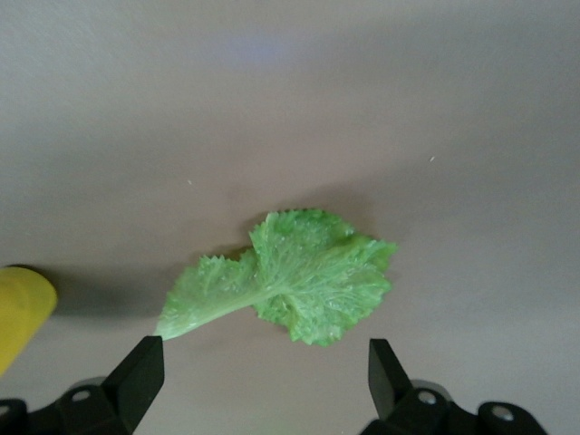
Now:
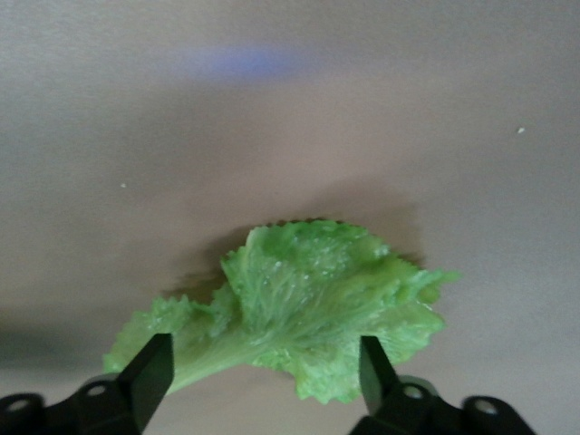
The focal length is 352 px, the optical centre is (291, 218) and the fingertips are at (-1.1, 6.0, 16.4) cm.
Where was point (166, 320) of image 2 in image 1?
[208, 272]
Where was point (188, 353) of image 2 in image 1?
[221, 295]
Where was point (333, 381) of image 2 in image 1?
[315, 326]
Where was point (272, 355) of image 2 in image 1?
[273, 310]
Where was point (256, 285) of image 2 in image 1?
[269, 250]
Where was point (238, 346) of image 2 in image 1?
[256, 291]
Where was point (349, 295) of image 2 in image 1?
[328, 258]
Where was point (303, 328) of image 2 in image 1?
[298, 281]
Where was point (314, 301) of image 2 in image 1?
[305, 264]
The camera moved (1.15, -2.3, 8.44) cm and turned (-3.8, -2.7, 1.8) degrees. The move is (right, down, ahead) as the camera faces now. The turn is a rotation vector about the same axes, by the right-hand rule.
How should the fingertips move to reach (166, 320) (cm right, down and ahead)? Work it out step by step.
Match in image 1: (208, 272)
Lens distortion: small
Without the rotation = (208, 272) rotated by (3.8, 2.7, -1.8) degrees = (227, 250)
Parallax in y = 250 − 320 = -70 px
Pixels from centre = 250 − 218 = 32 px
Depth = (focal length × move down − pixels from centre × move ahead) ÷ parallax = (352 × (-2.3) − 32 × 8.44) ÷ (-70) = (-809.6 − 270.08) ÷ (-70) = -1079.68 ÷ (-70) = 15.4 cm
Right of the camera = (x − centre x) × depth ÷ focal length = (166 − 291) × 15.4 ÷ 352 = -5.5 cm
Down from the camera = (y − centre y) × depth ÷ focal length = (320 − 218) × 15.4 ÷ 352 = 4.5 cm
Offset = (right, down, depth) − fingertips = (-5.5, 4.5, 15.4) − (-1.1, 6.0, 16.4) = (-4.4, -1.5, -1.0) cm
Between the fingers? maybe
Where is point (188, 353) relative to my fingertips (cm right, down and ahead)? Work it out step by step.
Match in image 1: (221, 295)
Lens distortion: small
Without the rotation = (221, 295) rotated by (3.8, 2.7, -1.8) degrees = (241, 272)
Parallax in y = 272 − 353 = -81 px
Pixels from centre = 272 − 218 = 54 px
Depth = (focal length × move down − pixels from centre × move ahead) ÷ parallax = (352 × (-2.3) − 54 × 8.44) ÷ (-81) = (-809.6 − 455.76) ÷ (-81) = -1265.36 ÷ (-81) = 15.6 cm
Right of the camera = (x − centre x) × depth ÷ focal length = (188 − 291) × 15.6 ÷ 352 = -4.6 cm
Down from the camera = (y − centre y) × depth ÷ focal length = (353 − 218) × 15.6 ÷ 352 = 6.0 cm
Offset = (right, down, depth) − fingertips = (-4.6, 6.0, 15.6) − (-1.1, 6.0, 16.4) = (-3.5, 0.0, -0.8) cm
Between the fingers? maybe
